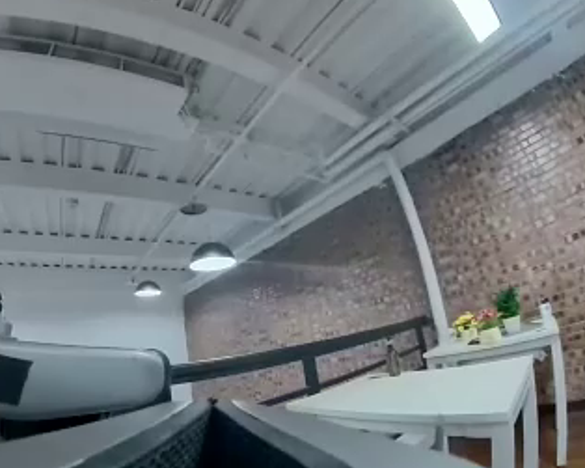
Quick check: how far is point (62, 90) from point (123, 254) (feet)? Answer in JSON. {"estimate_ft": 11.4}
Report the depth value at point (258, 381). Answer in feet. Answer in JSON. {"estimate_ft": 13.5}
Which lies at the greater depth: point (56, 159) or point (51, 317)? Answer in JSON. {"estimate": "point (51, 317)"}
